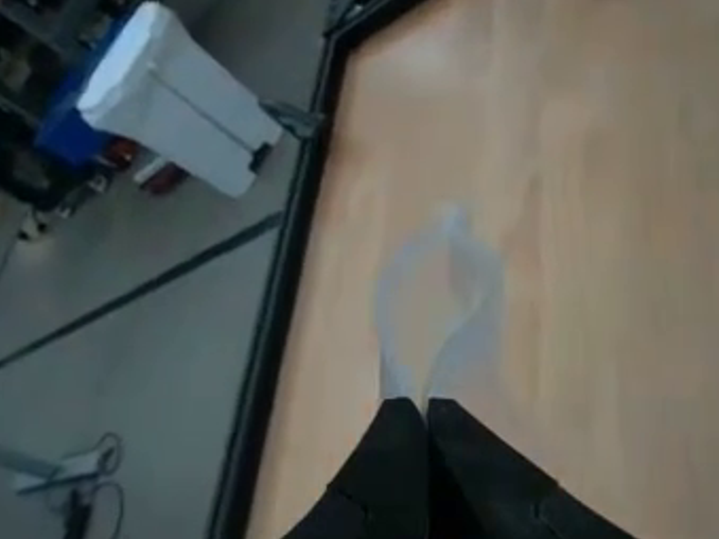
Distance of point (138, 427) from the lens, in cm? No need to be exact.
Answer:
About 229 cm.
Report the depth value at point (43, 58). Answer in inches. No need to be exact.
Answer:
Approximately 136 in.
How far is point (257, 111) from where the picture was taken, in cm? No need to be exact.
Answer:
Looks like 258 cm.
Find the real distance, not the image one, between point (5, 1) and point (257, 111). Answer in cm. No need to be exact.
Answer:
Somewhere around 136 cm.
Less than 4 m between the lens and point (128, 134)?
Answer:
yes
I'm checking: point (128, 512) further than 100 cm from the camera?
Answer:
yes
